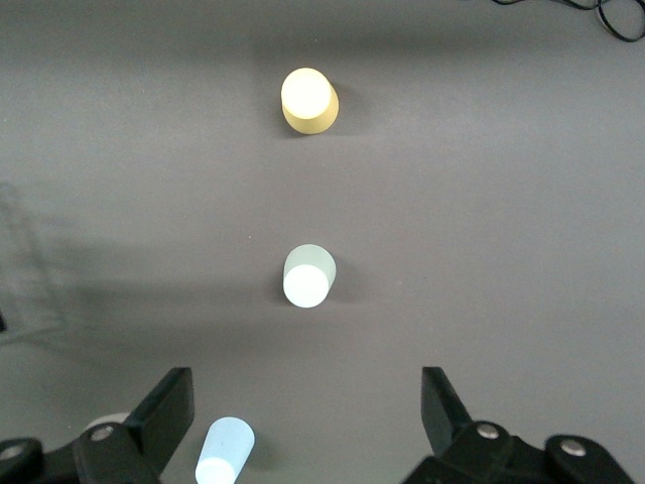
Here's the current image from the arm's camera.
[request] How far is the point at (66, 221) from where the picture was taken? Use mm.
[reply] 567 millimetres
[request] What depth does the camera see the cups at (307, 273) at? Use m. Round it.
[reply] 0.49 metres
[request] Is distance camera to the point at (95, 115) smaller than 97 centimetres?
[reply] yes
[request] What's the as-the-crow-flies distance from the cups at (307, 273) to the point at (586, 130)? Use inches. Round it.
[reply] 17 inches
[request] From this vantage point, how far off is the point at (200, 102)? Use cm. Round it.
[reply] 53 centimetres
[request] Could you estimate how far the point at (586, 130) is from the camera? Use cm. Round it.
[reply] 52 centimetres
